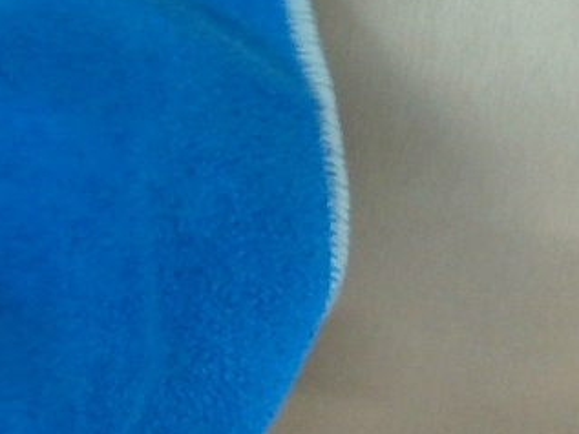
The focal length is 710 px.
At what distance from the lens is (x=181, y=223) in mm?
144

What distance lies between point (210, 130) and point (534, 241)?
0.11 metres

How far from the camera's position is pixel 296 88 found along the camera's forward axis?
0.583ft

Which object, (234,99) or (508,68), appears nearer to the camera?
(234,99)

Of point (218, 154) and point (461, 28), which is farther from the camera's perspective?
point (461, 28)

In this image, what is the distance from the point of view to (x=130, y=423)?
0.14 metres

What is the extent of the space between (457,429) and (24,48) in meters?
0.18

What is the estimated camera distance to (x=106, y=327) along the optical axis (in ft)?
0.53

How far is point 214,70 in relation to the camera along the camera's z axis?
0.17 m

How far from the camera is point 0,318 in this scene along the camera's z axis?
18.9 centimetres

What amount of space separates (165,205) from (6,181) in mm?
62

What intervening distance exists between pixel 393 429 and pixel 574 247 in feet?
0.26

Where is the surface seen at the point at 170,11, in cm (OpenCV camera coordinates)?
(-2.9, -4.9, 17.4)

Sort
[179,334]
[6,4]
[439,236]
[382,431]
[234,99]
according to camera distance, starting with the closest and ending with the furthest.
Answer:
[179,334] < [234,99] < [6,4] < [439,236] < [382,431]

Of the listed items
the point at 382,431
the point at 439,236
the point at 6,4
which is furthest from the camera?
the point at 382,431

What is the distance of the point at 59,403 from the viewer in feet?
0.58

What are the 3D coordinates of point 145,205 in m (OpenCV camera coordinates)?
(-0.032, -0.003, 0.153)

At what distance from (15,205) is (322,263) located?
9.0 centimetres

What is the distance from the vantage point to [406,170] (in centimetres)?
21.1

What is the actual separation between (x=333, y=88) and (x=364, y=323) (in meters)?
0.07

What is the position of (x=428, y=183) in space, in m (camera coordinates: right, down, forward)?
(0.039, -0.009, 0.212)

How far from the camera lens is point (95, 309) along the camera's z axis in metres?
0.17
